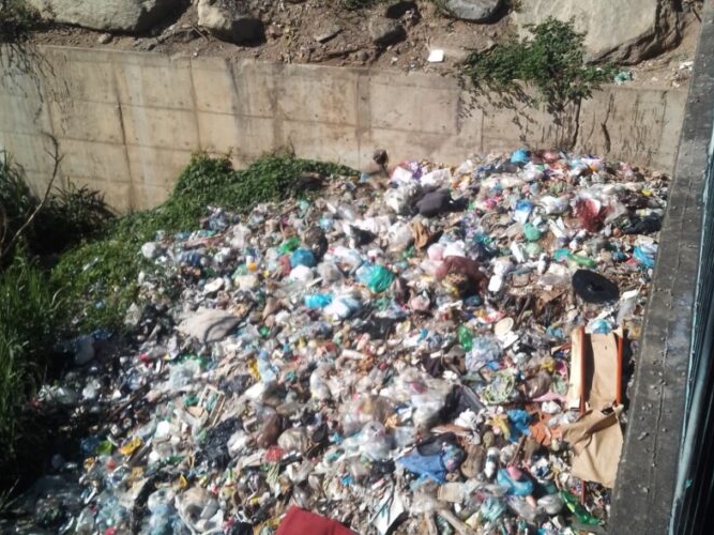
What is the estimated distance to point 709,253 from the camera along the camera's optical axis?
197 centimetres

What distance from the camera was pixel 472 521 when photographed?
3891 millimetres

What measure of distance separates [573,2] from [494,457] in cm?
419

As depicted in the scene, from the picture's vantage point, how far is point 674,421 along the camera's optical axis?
204cm

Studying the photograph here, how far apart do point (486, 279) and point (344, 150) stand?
92.0 inches

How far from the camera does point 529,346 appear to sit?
476 centimetres

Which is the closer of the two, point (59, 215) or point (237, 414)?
point (237, 414)

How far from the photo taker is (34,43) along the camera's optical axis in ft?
25.3

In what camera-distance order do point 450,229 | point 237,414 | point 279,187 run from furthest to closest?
1. point 279,187
2. point 450,229
3. point 237,414

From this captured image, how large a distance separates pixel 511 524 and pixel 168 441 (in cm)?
228

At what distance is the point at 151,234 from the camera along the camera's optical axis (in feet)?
23.5

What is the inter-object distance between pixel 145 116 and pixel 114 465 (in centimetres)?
376

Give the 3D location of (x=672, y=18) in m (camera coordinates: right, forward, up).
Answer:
(2.55, 6.31, 2.01)

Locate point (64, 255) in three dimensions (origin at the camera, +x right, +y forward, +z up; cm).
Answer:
(-280, 763, 12)

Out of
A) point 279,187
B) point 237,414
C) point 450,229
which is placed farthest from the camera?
point 279,187

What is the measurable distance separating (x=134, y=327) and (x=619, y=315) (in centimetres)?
348

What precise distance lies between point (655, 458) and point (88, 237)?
7107mm

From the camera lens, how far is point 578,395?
422 cm

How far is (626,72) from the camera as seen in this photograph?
627cm

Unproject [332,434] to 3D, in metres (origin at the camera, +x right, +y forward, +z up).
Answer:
(-0.14, 4.63, -0.98)

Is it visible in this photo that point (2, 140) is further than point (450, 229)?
Yes

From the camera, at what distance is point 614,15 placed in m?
6.35

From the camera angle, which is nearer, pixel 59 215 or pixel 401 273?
pixel 401 273
